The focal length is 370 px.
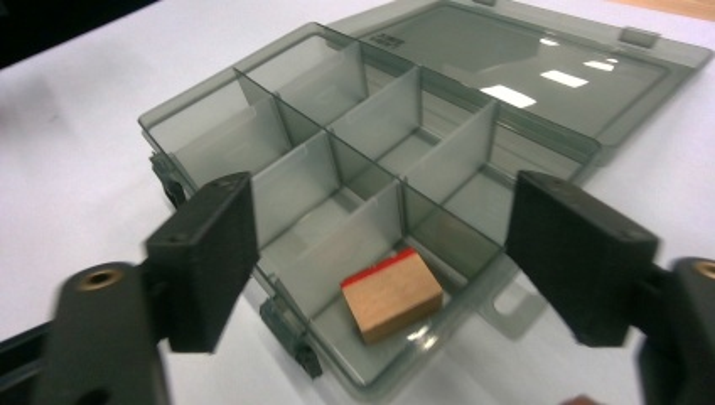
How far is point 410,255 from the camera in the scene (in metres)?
0.152

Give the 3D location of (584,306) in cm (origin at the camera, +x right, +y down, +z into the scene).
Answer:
(4.5, 2.0, 7.1)

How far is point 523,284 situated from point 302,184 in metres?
0.110

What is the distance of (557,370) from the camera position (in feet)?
0.438

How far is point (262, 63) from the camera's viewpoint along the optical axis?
233mm

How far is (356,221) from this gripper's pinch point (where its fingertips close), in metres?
0.031

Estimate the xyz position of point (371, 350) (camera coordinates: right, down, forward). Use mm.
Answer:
(6, 59, 147)

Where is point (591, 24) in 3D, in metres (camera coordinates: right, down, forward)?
(0.171, -0.130, 0.266)

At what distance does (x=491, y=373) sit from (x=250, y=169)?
161 mm

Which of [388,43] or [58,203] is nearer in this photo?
[58,203]

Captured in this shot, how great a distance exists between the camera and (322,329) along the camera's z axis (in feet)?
0.507

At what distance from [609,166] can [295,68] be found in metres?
0.195

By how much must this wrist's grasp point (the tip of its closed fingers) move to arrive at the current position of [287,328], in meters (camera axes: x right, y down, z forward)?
(-0.032, 0.035, 0.008)

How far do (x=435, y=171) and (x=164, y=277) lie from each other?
12.2 cm

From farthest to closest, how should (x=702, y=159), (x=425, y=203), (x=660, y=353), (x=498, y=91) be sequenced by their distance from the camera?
(x=498, y=91) → (x=702, y=159) → (x=425, y=203) → (x=660, y=353)

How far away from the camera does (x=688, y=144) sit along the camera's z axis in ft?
0.613

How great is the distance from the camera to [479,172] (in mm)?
194

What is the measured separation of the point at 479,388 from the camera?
13.4cm

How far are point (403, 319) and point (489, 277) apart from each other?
4.1 cm

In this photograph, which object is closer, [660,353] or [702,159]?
[660,353]

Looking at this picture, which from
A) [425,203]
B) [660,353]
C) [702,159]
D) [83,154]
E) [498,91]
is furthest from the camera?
[83,154]

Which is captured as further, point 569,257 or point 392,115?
point 392,115

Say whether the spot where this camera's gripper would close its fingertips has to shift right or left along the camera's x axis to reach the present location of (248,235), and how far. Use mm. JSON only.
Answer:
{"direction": "left", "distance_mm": 36}

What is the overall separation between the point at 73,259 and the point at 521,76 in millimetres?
294

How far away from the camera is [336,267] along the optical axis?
0.149m

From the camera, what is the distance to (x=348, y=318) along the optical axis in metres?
0.156

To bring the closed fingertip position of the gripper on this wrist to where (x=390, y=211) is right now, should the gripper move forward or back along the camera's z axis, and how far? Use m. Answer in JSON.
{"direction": "forward", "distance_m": 0.042}
